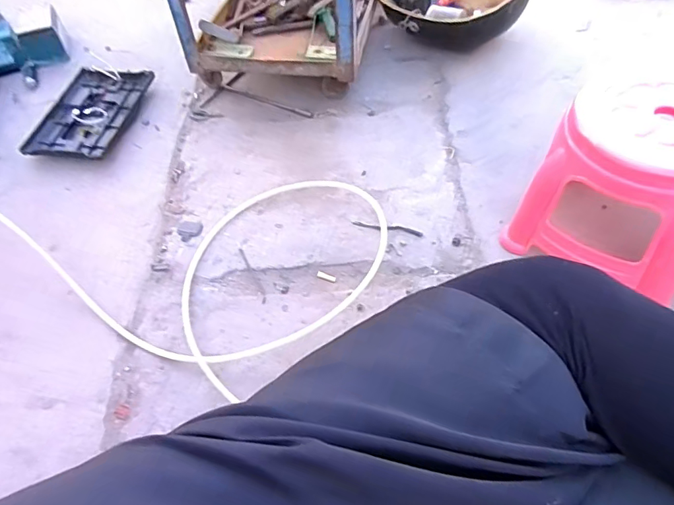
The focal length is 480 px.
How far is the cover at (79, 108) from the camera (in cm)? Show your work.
Edges: (20, 152), (153, 74)
Physical size: about 38.1 cm
Apparent size = sqrt((153 - 20)^2 + (152 - 74)^2) = 154 px
Depth = focal length * physical size / apparent size = 480 * 38.1 / 154 = 118.8 cm
